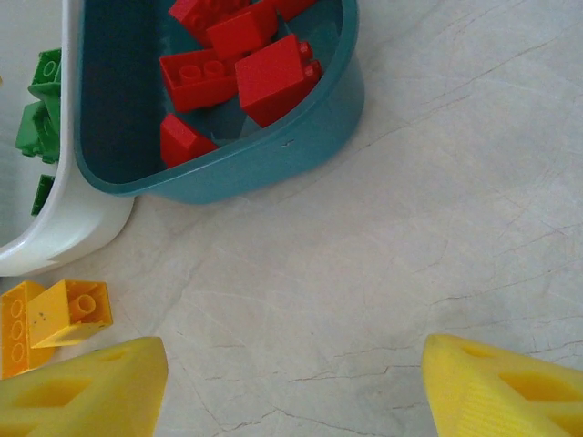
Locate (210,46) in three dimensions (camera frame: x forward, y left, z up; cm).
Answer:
(25.4, 5.4, 12.3)

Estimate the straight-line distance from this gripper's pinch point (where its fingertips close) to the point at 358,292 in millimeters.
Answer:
91

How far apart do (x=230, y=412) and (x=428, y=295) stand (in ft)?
0.400

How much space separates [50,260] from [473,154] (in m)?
0.271

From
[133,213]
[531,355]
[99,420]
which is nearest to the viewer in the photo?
[99,420]

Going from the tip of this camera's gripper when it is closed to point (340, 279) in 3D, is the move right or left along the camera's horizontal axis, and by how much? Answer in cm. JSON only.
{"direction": "right", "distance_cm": 2.6}

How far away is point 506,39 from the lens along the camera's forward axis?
0.574ft

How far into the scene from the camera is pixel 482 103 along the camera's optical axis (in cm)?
17.3

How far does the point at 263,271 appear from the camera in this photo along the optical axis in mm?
203

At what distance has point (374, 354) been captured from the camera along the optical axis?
0.550ft

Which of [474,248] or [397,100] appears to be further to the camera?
[397,100]

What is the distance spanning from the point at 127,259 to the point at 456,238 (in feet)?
0.692

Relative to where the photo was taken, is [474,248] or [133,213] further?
[133,213]

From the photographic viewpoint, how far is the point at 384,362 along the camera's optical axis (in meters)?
0.165

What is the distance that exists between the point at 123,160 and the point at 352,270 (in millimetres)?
148

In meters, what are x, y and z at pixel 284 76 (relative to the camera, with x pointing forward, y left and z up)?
(0.186, 0.001, 0.075)

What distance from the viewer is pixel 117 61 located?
0.236 m

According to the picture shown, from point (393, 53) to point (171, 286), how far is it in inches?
7.62

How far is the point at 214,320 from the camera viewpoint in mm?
210

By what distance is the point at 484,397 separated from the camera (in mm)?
65

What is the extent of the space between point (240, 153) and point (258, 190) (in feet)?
0.228

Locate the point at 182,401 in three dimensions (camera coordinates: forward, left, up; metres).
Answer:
(0.206, 0.061, -0.105)

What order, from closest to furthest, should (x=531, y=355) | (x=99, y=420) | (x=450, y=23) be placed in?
(x=99, y=420) → (x=531, y=355) → (x=450, y=23)

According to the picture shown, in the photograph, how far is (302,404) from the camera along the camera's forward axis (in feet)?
0.580

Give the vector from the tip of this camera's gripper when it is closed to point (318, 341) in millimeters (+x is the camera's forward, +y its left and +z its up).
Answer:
(88, -14, -27)

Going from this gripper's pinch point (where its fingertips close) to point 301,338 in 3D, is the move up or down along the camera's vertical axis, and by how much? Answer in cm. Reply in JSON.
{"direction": "down", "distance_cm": 2.6}

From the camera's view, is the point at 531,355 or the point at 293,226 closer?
the point at 531,355
